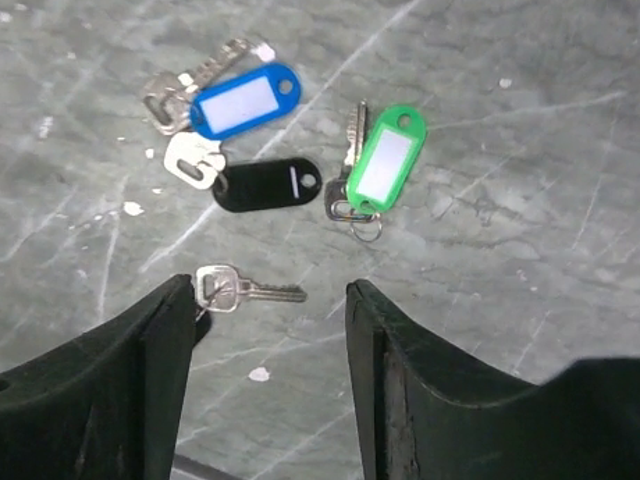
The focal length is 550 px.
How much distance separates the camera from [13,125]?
9.36 inches

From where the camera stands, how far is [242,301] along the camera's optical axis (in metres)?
0.268

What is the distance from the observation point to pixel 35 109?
234 mm

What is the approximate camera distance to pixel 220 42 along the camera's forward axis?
22.0 cm

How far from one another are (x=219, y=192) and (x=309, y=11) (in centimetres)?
8.5

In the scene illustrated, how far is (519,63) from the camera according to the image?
21.8 centimetres

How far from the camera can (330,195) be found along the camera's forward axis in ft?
0.798

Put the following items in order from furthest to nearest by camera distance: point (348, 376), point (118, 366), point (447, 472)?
1. point (348, 376)
2. point (118, 366)
3. point (447, 472)

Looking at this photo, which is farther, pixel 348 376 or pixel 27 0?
pixel 348 376

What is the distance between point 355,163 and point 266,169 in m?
0.039

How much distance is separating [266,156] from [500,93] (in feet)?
0.329

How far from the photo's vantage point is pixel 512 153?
0.764 feet

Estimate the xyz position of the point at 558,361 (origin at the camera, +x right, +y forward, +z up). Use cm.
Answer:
(11.6, 27.3, -5.9)

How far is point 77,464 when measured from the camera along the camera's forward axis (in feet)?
0.222

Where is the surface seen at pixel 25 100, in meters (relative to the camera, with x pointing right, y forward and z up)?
(-0.130, 0.233, 0.062)

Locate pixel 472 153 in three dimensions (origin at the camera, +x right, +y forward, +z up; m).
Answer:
(0.064, 0.234, 0.037)

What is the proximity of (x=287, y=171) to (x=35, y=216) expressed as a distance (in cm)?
12.5

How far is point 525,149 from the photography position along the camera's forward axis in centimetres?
23.2

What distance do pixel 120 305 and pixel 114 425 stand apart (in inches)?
7.95

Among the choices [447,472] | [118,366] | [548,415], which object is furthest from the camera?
[118,366]

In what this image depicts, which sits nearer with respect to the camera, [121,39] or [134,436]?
[134,436]

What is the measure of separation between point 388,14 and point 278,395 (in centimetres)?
19.3

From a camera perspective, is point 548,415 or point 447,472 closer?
point 548,415
